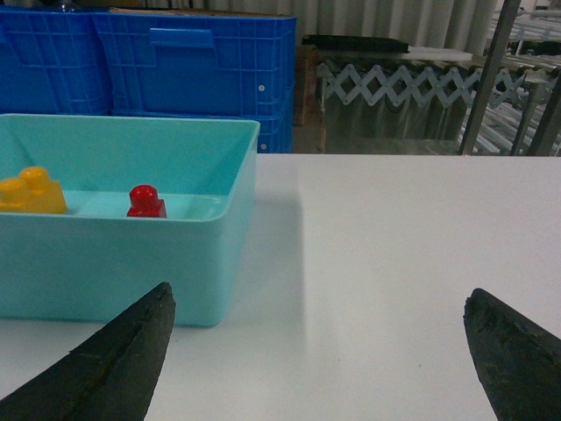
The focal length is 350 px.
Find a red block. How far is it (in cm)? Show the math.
Position in the image: (145, 201)
Edges: (129, 200), (163, 201)
Size in the image = √((163 − 129)² + (201 − 200)²) = 34 px
Physical size ≈ 3.2 cm
Depth = focal length × physical size / size in the image = 350 × 3.2 / 34 = 32.9 cm
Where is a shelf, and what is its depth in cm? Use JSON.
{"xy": [504, 79], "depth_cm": 148.3}
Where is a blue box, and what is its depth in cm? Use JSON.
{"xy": [131, 263], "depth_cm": 23.2}
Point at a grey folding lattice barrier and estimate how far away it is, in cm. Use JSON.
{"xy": [394, 88], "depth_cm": 149.3}
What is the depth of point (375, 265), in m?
0.351
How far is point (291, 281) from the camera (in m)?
0.325
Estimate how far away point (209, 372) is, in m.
0.243
